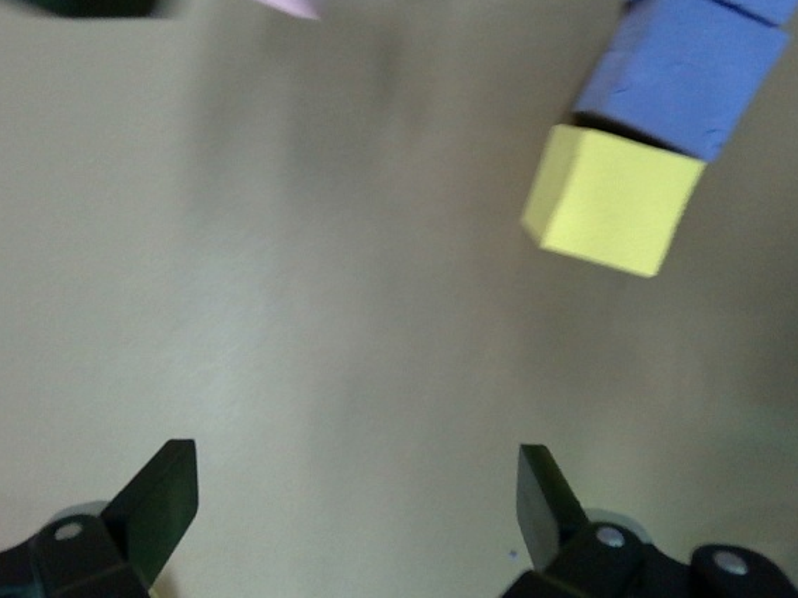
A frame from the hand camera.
For the fingers to line up with the purple block near (683, 71), the hand should shift 15 centimetres to the right.
Measured from the camera, the purple block near (683, 71) is 25 centimetres away.
To line up on the purple block near (683, 71), the camera view shows the gripper should go up.
